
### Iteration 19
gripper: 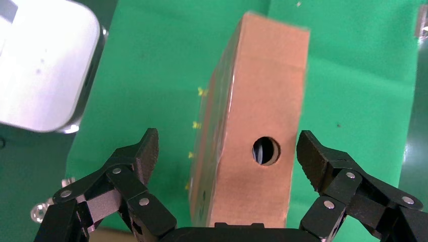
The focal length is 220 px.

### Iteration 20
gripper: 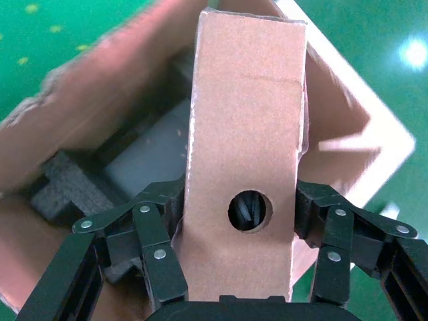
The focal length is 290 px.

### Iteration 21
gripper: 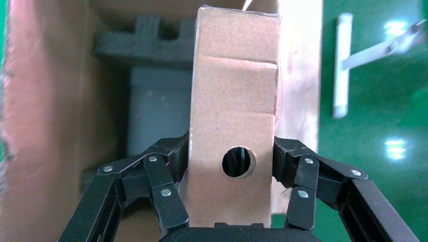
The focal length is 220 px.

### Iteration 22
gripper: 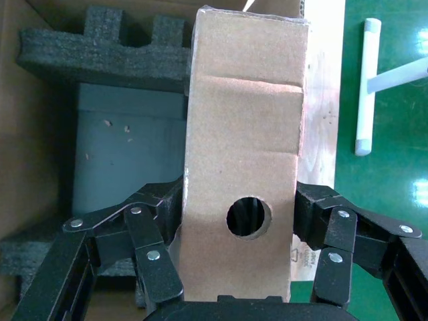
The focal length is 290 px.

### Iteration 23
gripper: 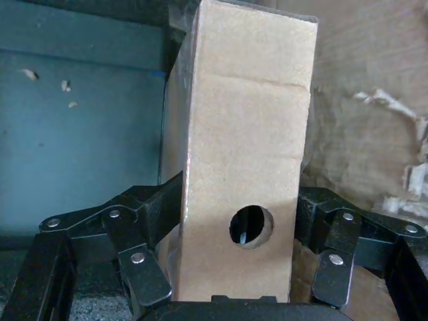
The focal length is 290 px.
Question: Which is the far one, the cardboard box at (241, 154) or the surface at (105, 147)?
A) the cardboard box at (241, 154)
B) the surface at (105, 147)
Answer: B)

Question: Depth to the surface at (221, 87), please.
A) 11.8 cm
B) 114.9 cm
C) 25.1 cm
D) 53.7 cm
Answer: A)

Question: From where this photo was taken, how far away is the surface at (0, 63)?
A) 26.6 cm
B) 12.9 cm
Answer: A)

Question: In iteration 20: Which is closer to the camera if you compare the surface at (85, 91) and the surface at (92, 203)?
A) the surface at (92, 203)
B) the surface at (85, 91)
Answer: B)

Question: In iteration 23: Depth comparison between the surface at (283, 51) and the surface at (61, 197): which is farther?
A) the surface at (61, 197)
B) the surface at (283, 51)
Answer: A)

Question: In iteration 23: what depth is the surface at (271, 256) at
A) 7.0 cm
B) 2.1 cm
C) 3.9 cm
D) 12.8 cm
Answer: D)

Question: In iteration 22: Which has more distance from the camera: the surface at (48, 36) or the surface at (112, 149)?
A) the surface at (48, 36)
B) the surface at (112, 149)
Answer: B)

